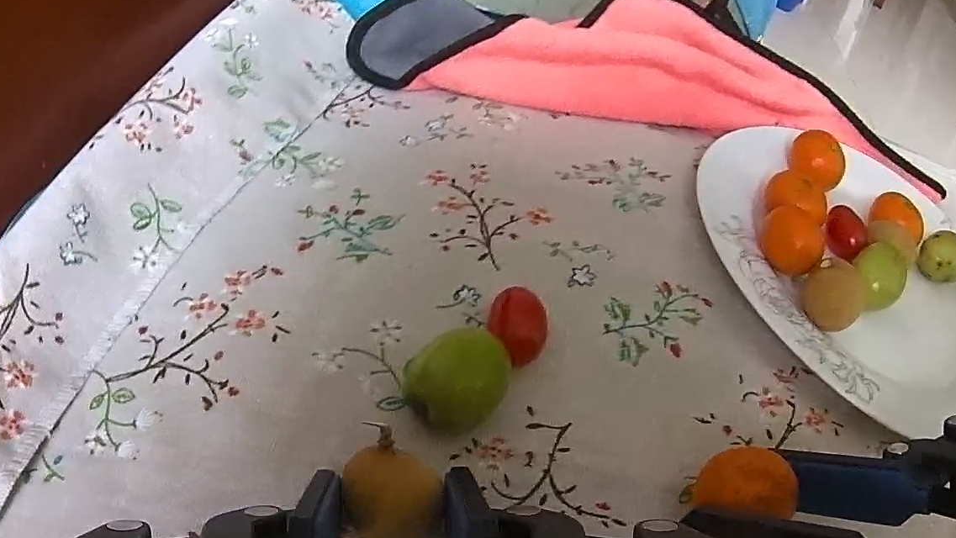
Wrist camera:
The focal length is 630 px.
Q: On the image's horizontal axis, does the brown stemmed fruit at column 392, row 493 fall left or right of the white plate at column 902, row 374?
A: Left
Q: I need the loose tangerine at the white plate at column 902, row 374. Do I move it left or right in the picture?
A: Right
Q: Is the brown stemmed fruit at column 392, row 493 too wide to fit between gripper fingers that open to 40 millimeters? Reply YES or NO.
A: NO
